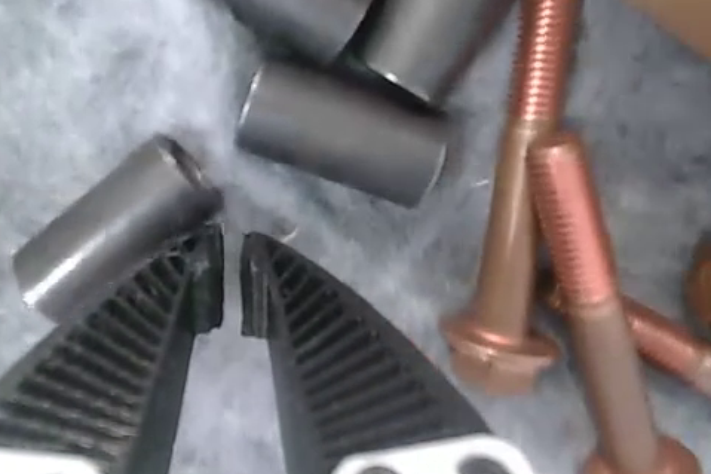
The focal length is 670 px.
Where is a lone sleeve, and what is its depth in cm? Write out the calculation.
Position in the image: (116, 231)
Endpoints: (20, 292), (198, 167)
Apparent span = √((198 - 20)² + (292 - 167)²) = 218 px
True span ≈ 4.0 cm
Distance = focal length × true span / apparent span = 670 × 4.0 / 218 = 12.3 cm
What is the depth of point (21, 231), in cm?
13.5
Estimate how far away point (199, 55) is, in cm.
13.1
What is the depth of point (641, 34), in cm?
12.9
